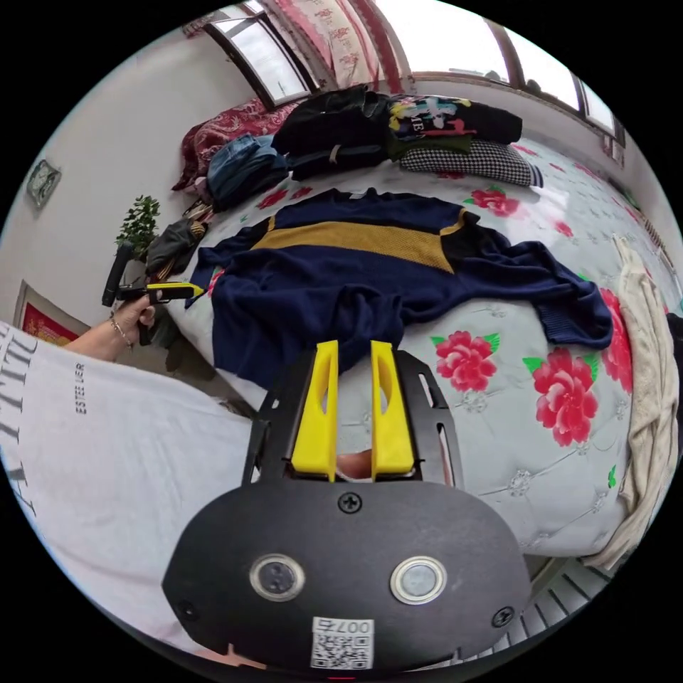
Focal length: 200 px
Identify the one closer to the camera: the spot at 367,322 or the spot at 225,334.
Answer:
the spot at 367,322
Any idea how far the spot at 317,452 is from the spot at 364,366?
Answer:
about 17.8 cm
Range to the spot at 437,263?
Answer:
about 25.0 cm
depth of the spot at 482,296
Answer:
about 21.9 cm
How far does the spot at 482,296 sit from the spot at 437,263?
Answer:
about 7.8 cm
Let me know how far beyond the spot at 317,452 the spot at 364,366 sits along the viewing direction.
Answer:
about 17.4 cm
